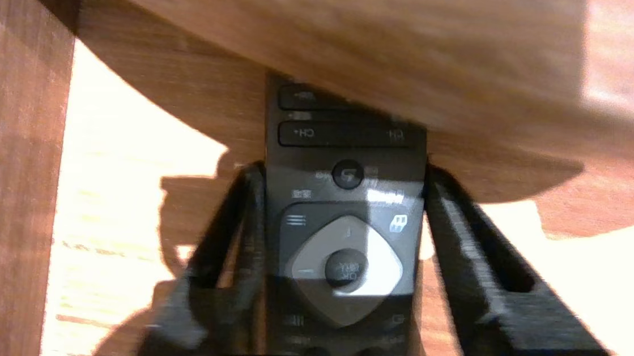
Find the distance between pixel <313, 151> and the camera. [mm] -> 88
Is pixel <545, 180> further back in the scene than pixel <3, 8>? (Y/N) -> Y.
For this photo, is pixel <173, 176> or pixel <386, 125> closer to the camera? -> pixel <386, 125>
Give me the range from the camera to pixel <45, 20>. [mm] -> 127
What is the distance between pixel <545, 180> and pixel <89, 196>, measured point to point? [mm] -> 183
Depth to pixel <89, 196>, please. [mm] -> 144
Taking depth into account, what's the distance between pixel <45, 20> and pixel <386, 125>? [mm] -> 130
Tell me how far it is between pixel <313, 151> and pixel <173, 176>. [mm] -> 81
